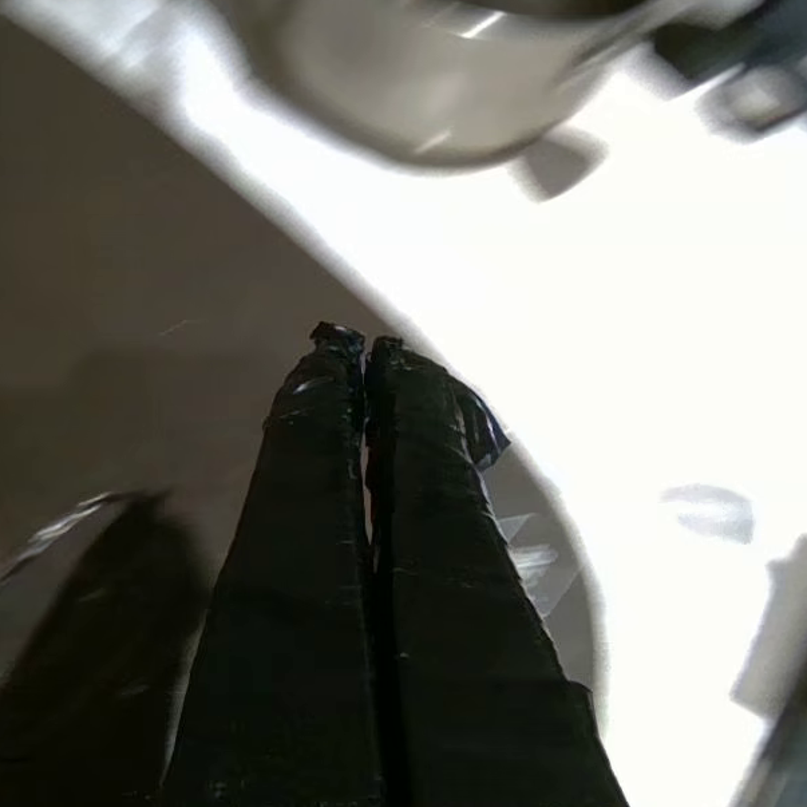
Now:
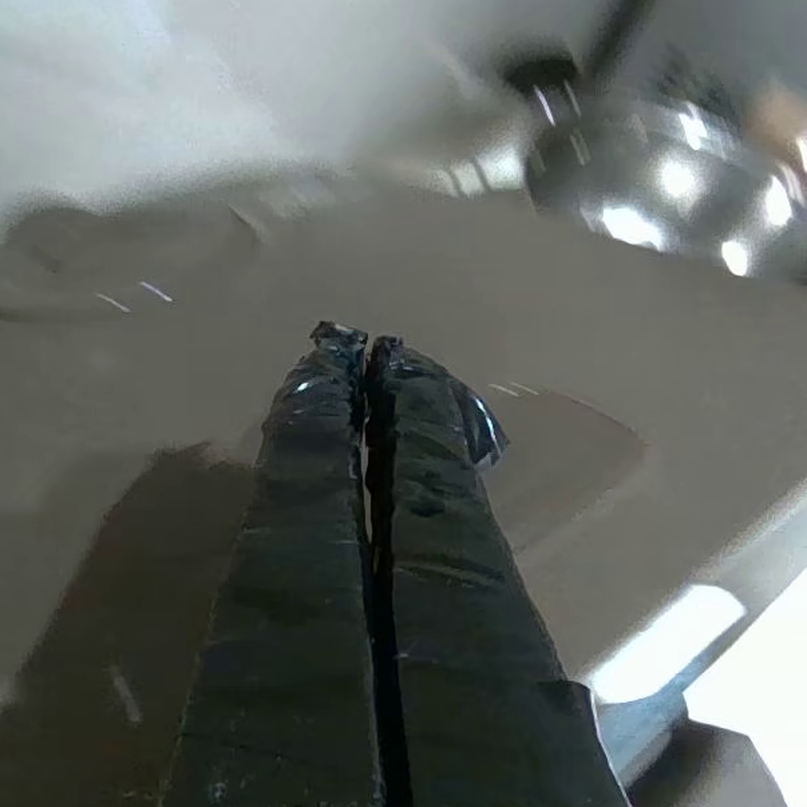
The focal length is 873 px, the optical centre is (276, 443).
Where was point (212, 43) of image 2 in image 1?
out of view
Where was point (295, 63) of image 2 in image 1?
out of view
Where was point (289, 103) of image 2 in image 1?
out of view
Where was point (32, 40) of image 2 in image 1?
out of view
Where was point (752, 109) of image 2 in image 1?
out of view
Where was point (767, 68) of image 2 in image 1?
out of view
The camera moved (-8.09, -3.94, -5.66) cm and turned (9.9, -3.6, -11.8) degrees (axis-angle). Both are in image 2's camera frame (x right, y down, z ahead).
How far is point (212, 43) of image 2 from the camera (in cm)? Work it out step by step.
In image 1: out of view, so can't triangulate
Estimated depth ≈ 50.7 cm
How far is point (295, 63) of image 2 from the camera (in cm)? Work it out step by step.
In image 1: out of view, so can't triangulate
Estimated depth ≈ 56.7 cm
